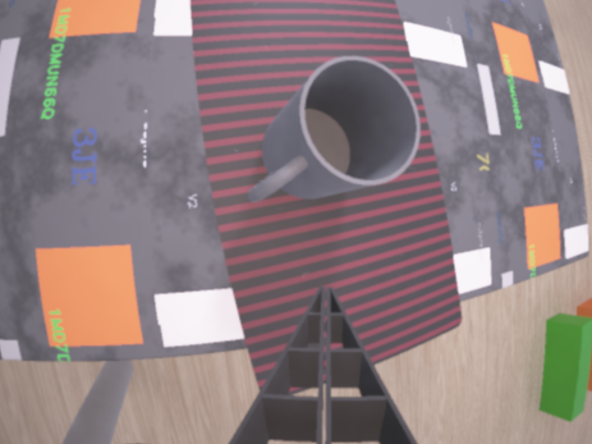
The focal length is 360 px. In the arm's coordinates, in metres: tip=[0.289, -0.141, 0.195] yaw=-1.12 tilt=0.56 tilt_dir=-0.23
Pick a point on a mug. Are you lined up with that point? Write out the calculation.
Mug: pixel (343, 129)
Where the gripper would land: (263, 266)
Offset right in the picture ≈ 0.071 m
Offset up in the picture ≈ 0.128 m
Picture right, in the arm's axes = (cos(yaw), sin(yaw)) = (cos(-1.12), sin(-1.12)) = (0.436, -0.900)
Picture up, in the arm's axes = (-sin(yaw), cos(yaw)) = (0.900, 0.436)
Move = offset right * picture right + offset up * picture up = 0.071 * (0.436, -0.900) + 0.128 * (0.900, 0.436) = (0.146, -0.008) m
Goal = tip + move = (0.289, -0.141) + (0.146, -0.008) = (0.435, -0.149) m
Length of the move = sqrt(0.146^2 + (-0.008)^2) = 0.146 m
Lined up (within 0.02 m)? 0.146 >= 0.02, so no
